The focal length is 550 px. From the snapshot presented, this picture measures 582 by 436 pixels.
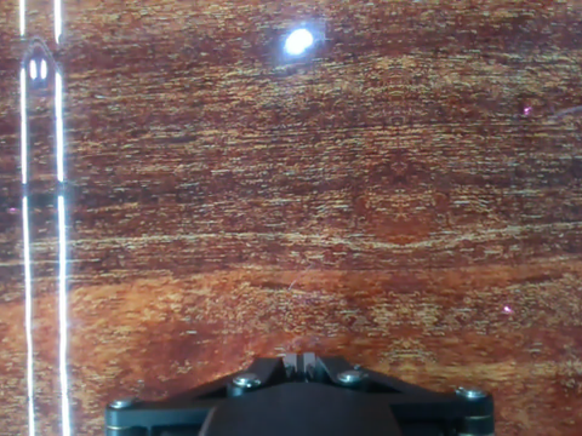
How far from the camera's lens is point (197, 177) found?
0.27 meters

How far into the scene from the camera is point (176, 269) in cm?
26.9

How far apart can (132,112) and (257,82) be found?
6.3 cm

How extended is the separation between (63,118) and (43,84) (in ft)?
0.07

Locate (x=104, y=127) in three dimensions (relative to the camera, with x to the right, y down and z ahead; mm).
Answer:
(-91, -44, 273)

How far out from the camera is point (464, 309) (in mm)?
259

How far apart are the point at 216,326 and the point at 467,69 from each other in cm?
17.4

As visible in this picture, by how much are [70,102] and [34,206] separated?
54 mm

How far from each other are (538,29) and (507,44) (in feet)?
0.06

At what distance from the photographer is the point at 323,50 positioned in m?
0.27

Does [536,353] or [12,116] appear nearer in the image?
[536,353]

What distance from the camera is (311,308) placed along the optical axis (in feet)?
0.87

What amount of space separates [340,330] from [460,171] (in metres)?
0.10

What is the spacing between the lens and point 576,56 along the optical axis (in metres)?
0.26

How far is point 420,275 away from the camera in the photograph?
261 mm

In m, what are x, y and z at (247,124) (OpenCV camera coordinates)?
(-0.021, -0.046, 0.270)

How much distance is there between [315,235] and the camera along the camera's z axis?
0.27 m

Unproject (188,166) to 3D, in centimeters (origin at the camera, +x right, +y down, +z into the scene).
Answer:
(-5.0, -2.5, 27.2)

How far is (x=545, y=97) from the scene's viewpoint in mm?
260

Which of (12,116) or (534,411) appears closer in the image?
(534,411)
